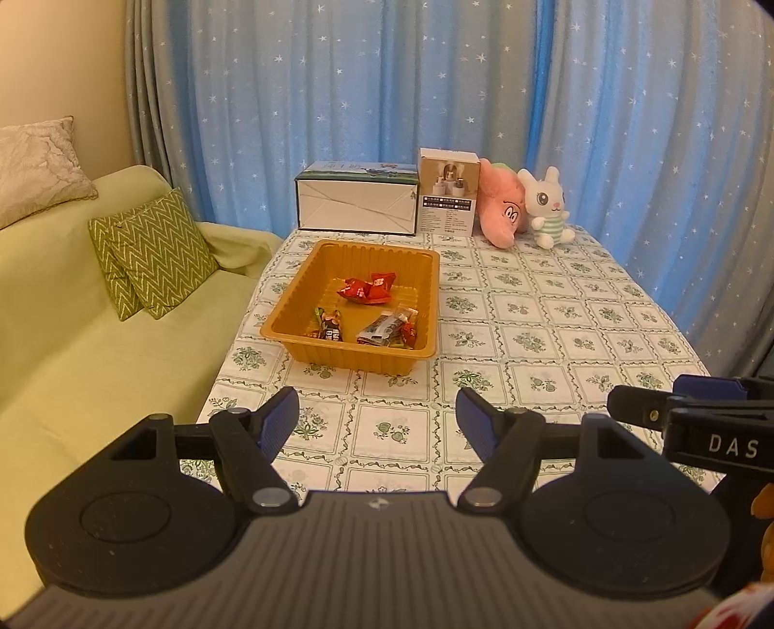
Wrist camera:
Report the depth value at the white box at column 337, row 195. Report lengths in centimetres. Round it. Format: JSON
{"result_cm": 77}

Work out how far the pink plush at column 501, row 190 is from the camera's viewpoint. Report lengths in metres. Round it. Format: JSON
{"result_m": 0.77}

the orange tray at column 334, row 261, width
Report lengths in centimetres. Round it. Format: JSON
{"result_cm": 21}

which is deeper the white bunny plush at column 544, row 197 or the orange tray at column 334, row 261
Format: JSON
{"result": "white bunny plush"}

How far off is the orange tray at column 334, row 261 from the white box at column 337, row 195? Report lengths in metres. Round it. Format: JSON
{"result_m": 0.21}

